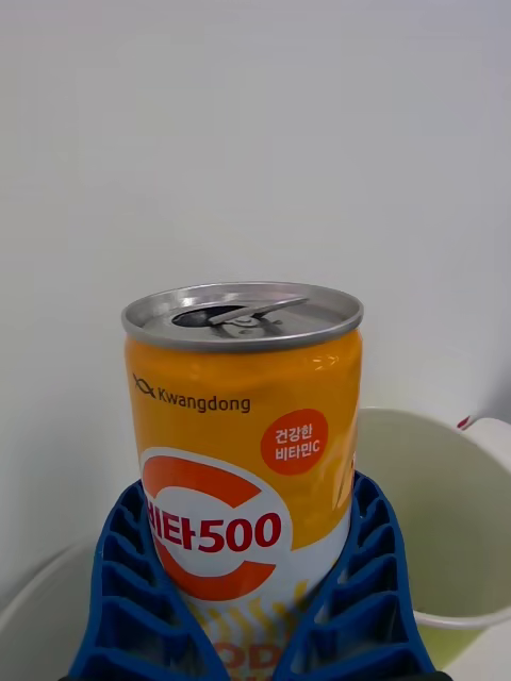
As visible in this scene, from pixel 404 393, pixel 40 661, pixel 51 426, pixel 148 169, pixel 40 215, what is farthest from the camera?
pixel 404 393

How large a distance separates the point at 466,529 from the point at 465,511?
16 millimetres

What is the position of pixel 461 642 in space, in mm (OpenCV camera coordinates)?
(139, 201, 278)

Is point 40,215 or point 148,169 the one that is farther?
point 148,169

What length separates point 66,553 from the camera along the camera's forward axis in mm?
275

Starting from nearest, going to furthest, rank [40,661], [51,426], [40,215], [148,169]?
[40,215], [148,169], [51,426], [40,661]

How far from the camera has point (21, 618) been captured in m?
0.250

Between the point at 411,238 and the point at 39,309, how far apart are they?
0.307 meters

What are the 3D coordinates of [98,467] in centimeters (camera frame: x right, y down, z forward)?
(-10.0, 8.0, 26.7)

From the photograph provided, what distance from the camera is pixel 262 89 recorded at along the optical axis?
0.234 metres

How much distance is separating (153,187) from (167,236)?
27mm

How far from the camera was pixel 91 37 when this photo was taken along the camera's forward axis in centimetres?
17.7

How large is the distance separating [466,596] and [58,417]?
0.356 meters

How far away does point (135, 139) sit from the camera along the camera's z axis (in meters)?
0.204

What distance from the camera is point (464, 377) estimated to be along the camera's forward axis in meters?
0.565

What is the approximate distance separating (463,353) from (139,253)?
45.0cm

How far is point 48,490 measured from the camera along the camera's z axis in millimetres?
251

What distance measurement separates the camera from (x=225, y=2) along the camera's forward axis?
0.205 m

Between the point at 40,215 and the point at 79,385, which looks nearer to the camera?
the point at 40,215

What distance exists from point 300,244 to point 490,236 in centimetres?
28.0

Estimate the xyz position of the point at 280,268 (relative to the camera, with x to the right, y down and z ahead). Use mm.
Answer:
(19, -52, 295)

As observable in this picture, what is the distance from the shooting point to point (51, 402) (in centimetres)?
23.0

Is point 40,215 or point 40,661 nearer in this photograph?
point 40,215
